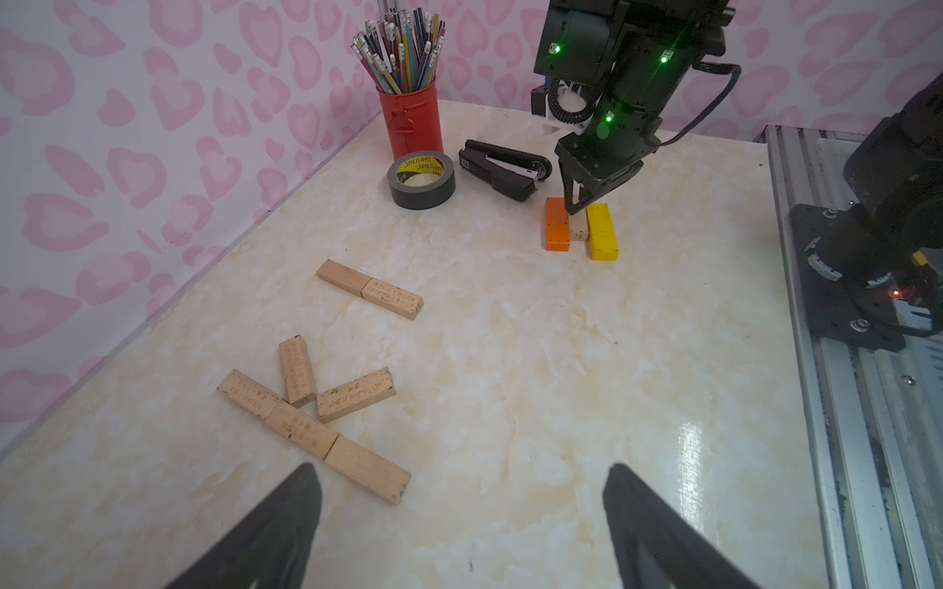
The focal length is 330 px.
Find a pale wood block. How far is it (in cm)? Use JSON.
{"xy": [351, 459], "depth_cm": 29.6}
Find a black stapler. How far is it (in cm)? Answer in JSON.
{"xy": [489, 160], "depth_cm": 51.1}
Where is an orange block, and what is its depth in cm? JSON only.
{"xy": [558, 219], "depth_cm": 44.3}
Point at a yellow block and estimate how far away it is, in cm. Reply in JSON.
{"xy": [604, 246], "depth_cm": 41.0}
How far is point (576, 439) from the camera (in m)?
0.301
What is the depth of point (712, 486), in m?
0.272
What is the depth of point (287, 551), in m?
0.081
